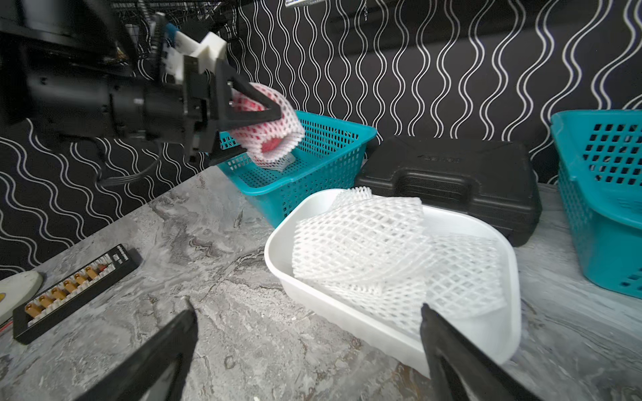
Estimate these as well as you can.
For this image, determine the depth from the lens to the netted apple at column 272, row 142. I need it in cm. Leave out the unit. 30.1
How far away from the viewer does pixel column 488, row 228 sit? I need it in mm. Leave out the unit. 238
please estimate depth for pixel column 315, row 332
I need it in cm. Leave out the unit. 24.9
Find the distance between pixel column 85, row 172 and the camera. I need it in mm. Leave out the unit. 499
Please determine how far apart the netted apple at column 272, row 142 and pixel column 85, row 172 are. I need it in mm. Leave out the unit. 493
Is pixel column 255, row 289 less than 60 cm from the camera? Yes
